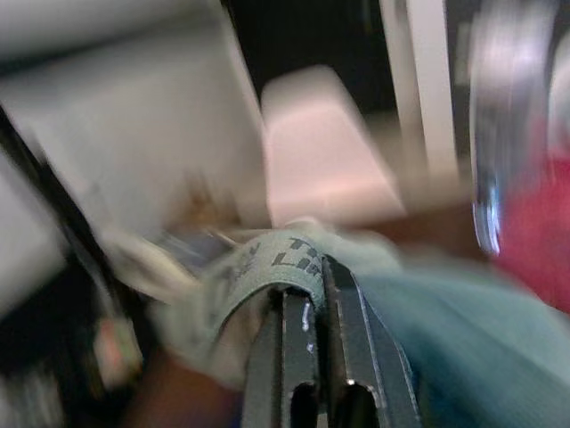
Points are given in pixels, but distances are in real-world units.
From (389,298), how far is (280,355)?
52 mm

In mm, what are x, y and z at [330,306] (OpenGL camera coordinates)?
(9, -22, -82)

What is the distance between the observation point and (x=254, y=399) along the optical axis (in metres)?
0.064

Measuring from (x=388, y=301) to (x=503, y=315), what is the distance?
1.27 inches

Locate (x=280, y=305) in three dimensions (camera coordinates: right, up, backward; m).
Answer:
(-0.002, -0.021, -0.082)

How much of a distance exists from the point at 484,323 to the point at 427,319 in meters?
0.016

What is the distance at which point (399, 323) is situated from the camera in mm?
108

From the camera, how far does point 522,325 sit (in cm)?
10.1

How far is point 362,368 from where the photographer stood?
0.221ft

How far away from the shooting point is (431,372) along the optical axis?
0.334 ft

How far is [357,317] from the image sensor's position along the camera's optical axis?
7.8cm

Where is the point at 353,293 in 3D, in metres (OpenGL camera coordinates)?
(0.015, -0.019, -0.085)

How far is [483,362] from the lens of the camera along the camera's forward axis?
0.317 feet

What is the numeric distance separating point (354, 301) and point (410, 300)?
3.6 centimetres

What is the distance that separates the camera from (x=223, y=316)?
9.2cm

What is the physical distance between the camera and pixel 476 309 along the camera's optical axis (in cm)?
10.6
